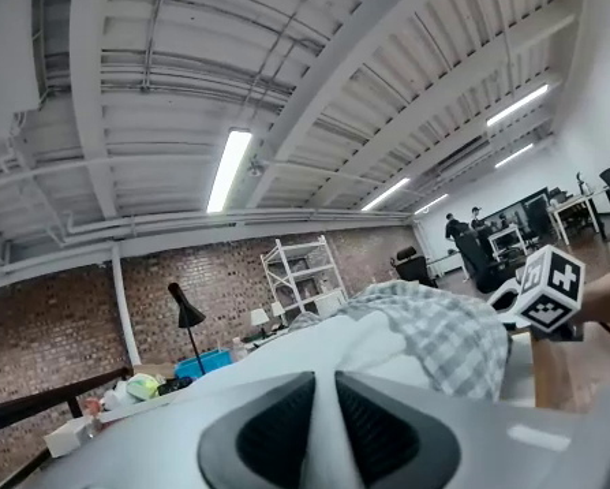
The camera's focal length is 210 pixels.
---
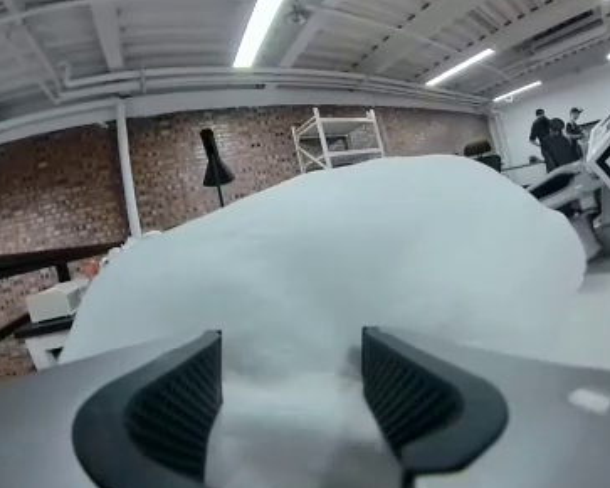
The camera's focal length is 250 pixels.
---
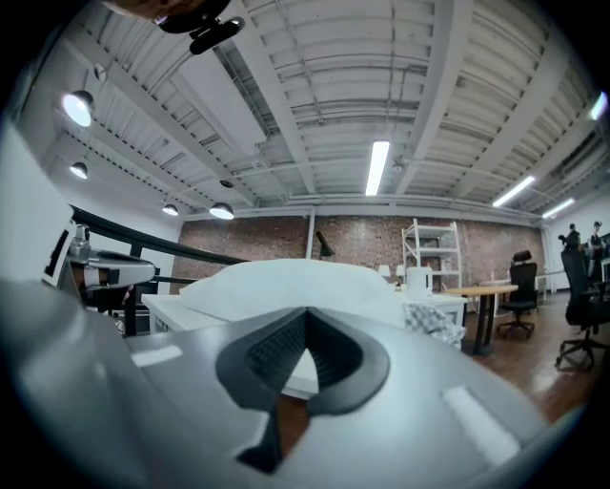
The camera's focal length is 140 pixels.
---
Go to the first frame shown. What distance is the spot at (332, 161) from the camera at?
10.9 ft.
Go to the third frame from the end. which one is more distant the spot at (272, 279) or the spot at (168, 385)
The spot at (272, 279).
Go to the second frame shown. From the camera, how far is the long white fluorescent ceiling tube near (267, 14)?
4.6 ft.
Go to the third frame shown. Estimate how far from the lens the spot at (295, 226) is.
11.9 ft.
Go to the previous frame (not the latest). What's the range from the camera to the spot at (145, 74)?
6.2 ft.
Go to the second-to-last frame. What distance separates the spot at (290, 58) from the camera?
7.9 ft.
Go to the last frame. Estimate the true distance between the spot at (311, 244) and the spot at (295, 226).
2.2 ft.
